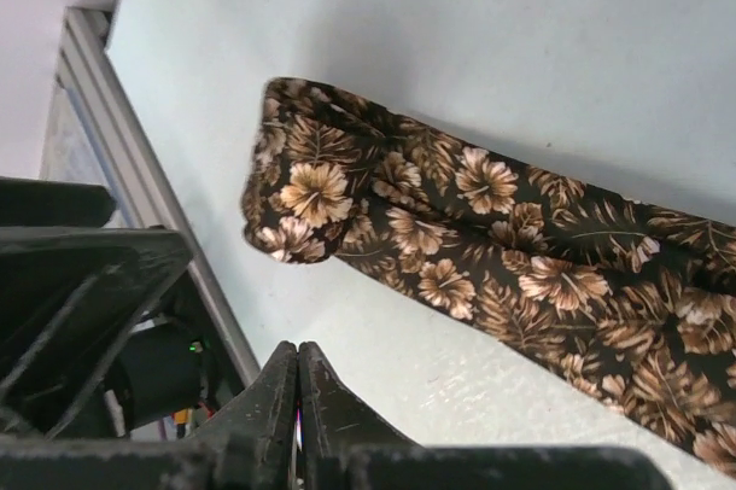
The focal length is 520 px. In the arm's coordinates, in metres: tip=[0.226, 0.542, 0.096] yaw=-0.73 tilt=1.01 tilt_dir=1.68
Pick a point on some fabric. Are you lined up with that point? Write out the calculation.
Fabric: pixel (637, 293)
Going straight down, the gripper lands at: (448, 299)
Gap right in the image ≈ 0.063 m
Gap up in the image ≈ 0.017 m
Image right, in the arm's axes = (cos(yaw), sin(yaw)) = (cos(-0.73), sin(-0.73)) = (0.745, -0.667)
Image up, in the arm's axes = (-sin(yaw), cos(yaw)) = (0.667, 0.745)
Move = gap right · image right + gap up · image up = 0.063 · (0.745, -0.667) + 0.017 · (0.667, 0.745) = (0.058, -0.029) m
New position = tip + move = (0.226, 0.542) + (0.058, -0.029) = (0.284, 0.513) m
Distance to move = √(0.058² + (-0.029)²) = 0.065 m
Lined up (within 0.02 m)? 0.065 ≥ 0.02, so no
